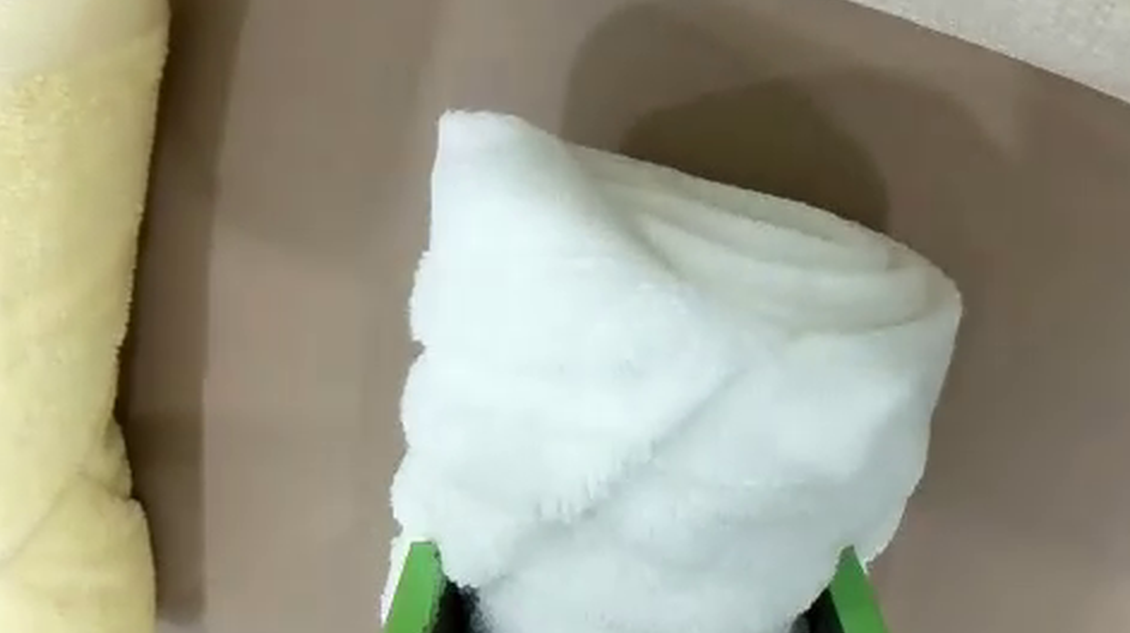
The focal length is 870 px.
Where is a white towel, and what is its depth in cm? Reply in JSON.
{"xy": [675, 380], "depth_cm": 10.8}
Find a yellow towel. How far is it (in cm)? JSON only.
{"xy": [25, 87], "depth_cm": 14.1}
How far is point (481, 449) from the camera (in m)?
0.119
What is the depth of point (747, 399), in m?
0.109
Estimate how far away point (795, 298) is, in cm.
11.2
